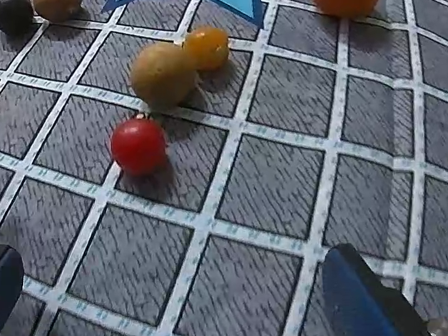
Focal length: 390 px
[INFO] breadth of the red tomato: 0.8 in
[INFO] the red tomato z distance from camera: 5.3 in
